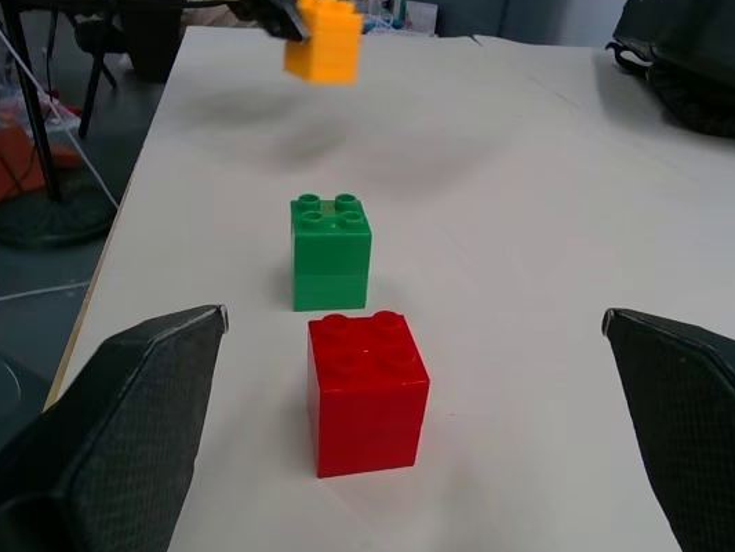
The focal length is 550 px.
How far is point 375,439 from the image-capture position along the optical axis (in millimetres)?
160

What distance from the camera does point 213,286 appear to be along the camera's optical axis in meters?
0.247

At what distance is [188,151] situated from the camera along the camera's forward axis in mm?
362

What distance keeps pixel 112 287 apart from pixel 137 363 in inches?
7.38

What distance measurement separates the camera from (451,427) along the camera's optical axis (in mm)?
188

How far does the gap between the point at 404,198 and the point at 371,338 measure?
0.181m

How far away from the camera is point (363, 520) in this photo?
15.7 centimetres

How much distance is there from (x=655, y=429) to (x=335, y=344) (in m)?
0.095

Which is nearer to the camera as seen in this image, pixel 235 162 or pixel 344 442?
pixel 344 442

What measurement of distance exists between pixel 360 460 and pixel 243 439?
4.1 cm

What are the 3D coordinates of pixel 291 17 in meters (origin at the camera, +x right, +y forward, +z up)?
(-0.042, 0.306, 0.144)

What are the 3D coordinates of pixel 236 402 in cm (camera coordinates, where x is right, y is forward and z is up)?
(-4.6, 19.1, -4.5)

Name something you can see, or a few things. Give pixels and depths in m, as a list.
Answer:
- red cube (364, 389): 0.148 m

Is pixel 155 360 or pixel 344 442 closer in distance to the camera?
pixel 155 360

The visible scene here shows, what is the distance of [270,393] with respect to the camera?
195mm

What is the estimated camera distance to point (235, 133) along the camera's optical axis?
1.294 feet

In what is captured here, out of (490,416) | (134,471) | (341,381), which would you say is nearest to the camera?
(134,471)

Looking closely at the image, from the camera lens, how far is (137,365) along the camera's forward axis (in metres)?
0.071
